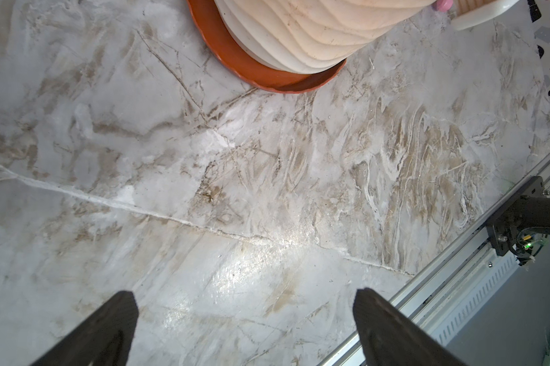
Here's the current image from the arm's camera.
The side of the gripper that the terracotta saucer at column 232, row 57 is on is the left.
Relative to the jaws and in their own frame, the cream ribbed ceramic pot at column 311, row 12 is 4.6 cm to the right, 11.3 cm up and 12.8 cm forward.
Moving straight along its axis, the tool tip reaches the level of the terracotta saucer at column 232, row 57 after 20.3 cm.
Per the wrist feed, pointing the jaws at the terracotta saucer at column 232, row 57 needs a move up.
